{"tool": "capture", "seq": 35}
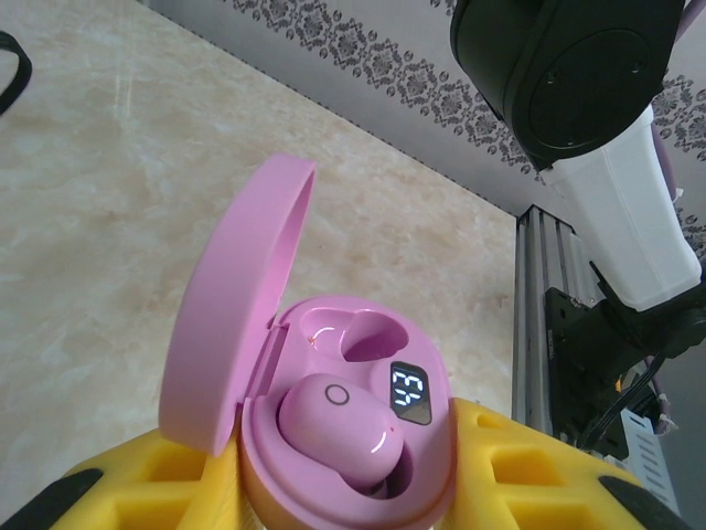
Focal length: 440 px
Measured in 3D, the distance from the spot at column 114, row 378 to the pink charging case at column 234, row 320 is 0.236 m.
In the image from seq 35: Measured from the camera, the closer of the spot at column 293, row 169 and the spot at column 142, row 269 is the spot at column 293, row 169.
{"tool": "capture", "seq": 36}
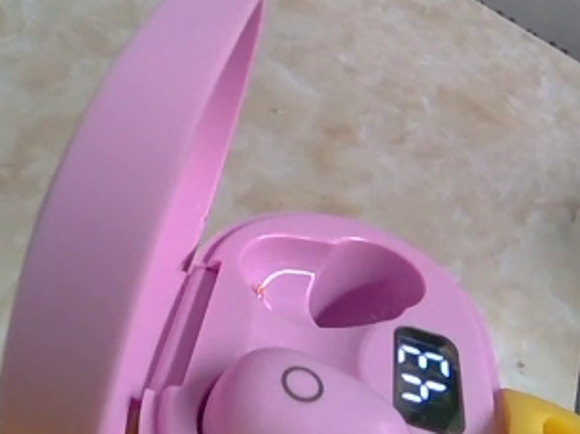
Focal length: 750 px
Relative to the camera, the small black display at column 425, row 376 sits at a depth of 0.086 m.
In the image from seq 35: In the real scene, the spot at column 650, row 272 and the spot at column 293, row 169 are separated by 0.312 m, point to point.
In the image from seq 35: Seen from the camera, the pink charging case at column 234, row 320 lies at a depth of 0.059 m.
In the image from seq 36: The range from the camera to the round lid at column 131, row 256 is 0.060 m.
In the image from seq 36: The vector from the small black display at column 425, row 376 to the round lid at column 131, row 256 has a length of 0.041 m.
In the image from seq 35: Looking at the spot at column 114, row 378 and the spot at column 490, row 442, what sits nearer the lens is the spot at column 490, row 442.
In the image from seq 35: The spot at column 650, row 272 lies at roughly 0.296 m from the camera.
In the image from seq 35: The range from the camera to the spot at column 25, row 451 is 0.213 m.
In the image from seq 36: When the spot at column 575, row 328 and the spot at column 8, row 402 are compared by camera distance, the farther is the spot at column 575, row 328.
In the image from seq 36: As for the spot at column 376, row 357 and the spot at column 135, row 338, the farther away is the spot at column 376, row 357.
